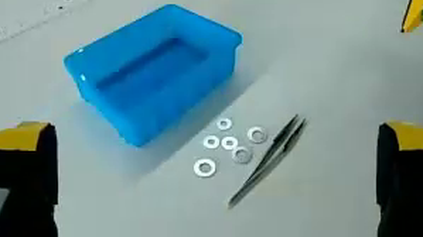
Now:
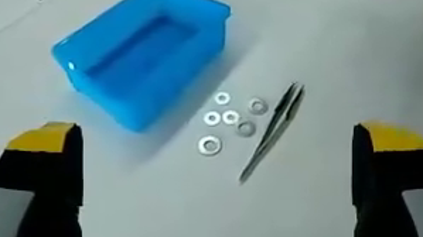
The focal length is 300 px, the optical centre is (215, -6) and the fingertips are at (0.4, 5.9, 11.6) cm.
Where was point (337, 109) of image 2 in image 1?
[337, 144]
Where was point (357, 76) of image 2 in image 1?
[362, 114]
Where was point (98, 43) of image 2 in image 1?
[110, 57]
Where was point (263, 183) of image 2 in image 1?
[257, 207]
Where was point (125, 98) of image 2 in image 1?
[130, 113]
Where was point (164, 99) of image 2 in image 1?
[168, 118]
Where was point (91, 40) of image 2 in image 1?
[104, 54]
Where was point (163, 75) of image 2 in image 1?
[169, 95]
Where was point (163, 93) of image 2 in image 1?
[167, 113]
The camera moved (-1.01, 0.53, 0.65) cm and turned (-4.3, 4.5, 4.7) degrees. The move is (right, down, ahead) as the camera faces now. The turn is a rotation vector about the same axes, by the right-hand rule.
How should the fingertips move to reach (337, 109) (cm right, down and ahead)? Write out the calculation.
Match in image 1: (337, 144)
Lens distortion: too large to triangulate
Depth by eye ≈ 26.1 cm
Right of the camera ≈ 12.0 cm
Down from the camera ≈ 11.3 cm
From the fingertips = (right, down, depth) - fingertips = (12.0, 11.3, 26.1) - (0.4, 5.9, 11.6) = (11.6, 5.4, 14.5) cm
Would the fingertips close on that exact spot? no
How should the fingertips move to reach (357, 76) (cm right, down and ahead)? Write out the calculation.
Match in image 1: (362, 114)
Lens distortion: too large to triangulate
Depth by eye ≈ 29.4 cm
Right of the camera ≈ 15.6 cm
Down from the camera ≈ 9.1 cm
From the fingertips = (right, down, depth) - fingertips = (15.6, 9.1, 29.4) - (0.4, 5.9, 11.6) = (15.2, 3.2, 17.8) cm
Would the fingertips close on that exact spot? no
